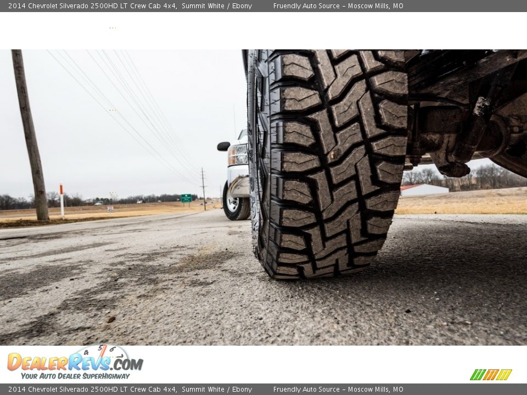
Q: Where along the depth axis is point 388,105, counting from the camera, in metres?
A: 0.944 metres
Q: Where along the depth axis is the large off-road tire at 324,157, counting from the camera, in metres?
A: 0.950 metres
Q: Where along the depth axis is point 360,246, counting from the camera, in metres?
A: 1.077 metres
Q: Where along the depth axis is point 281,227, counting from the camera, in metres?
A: 1.014 metres
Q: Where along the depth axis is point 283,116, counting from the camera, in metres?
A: 0.934 metres
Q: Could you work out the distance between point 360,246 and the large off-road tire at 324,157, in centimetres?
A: 35.2 centimetres
